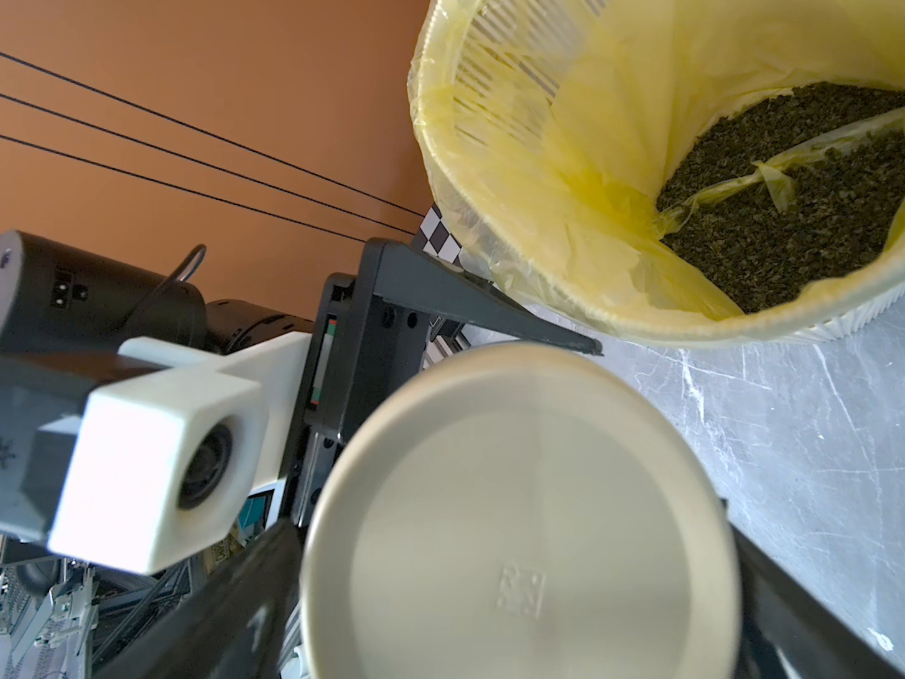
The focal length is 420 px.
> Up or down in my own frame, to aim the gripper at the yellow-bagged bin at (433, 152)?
The gripper should go up.
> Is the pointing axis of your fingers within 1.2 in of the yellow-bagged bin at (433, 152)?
Nope.
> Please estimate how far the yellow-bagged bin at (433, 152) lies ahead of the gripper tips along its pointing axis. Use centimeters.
I'd say 15.9 cm.
